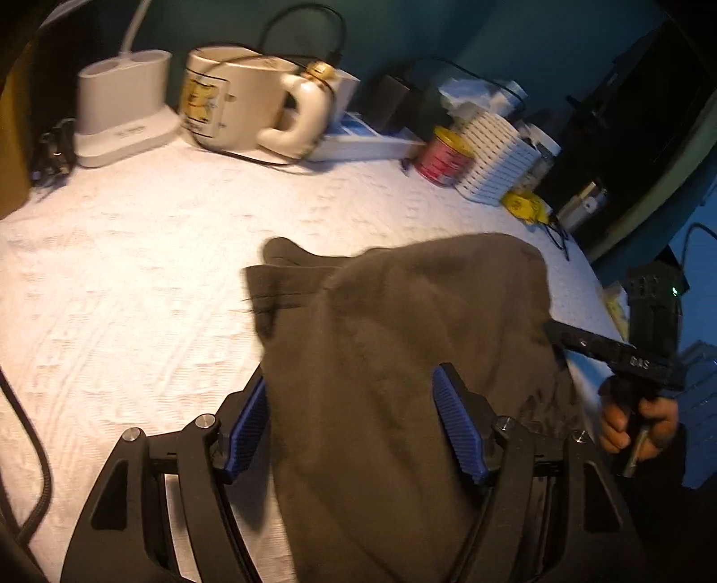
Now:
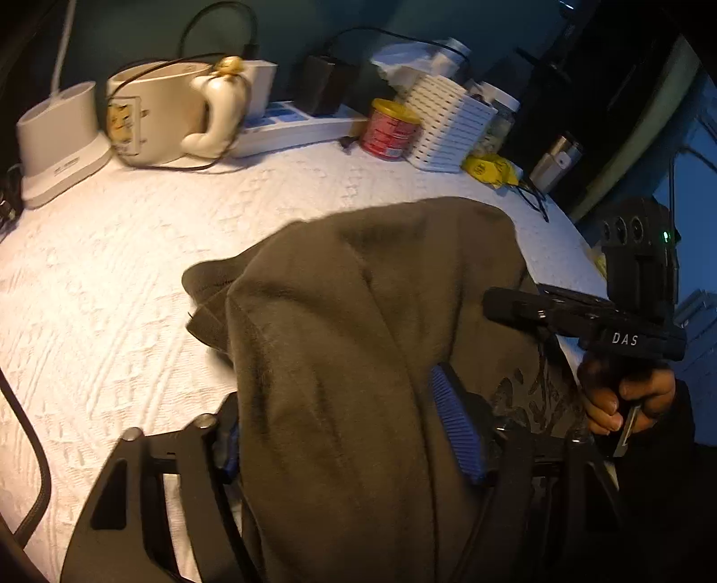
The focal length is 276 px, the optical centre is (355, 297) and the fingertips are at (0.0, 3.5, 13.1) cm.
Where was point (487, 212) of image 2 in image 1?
[528, 251]
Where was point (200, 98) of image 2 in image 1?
[284, 96]
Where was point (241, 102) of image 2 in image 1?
[327, 110]
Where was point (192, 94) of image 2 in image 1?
[278, 90]
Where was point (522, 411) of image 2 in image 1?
[540, 424]
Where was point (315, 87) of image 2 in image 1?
[387, 106]
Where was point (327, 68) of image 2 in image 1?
[402, 91]
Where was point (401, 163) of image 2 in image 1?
[450, 191]
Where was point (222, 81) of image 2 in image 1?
[314, 86]
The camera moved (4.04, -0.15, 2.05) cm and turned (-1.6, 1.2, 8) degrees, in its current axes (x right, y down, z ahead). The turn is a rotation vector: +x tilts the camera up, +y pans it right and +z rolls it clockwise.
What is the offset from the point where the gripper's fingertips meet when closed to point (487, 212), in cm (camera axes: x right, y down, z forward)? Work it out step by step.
Same point in image 1: (528, 251)
Lens distortion: too large to triangulate
Estimated depth ≈ 18.7 cm
Right of the camera ≈ 10.1 cm
Down from the camera ≈ -6.5 cm
Offset = (right, down, depth) - fingertips = (10.1, -6.5, 18.7) - (0.0, 3.5, 13.1) = (10.1, -10.0, 5.6) cm
Would closing now pinch that exact spot? no
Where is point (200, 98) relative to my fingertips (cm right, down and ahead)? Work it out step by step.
Same point in image 1: (284, 96)
Lens distortion: too large to triangulate
Estimated depth ≈ 15.1 cm
Right of the camera ≈ -12.5 cm
Down from the camera ≈ -15.9 cm
Offset = (right, down, depth) - fingertips = (-12.5, -15.9, 15.1) - (0.0, 3.5, 13.1) = (-12.5, -19.4, 2.0) cm
Would closing now pinch that exact spot? no
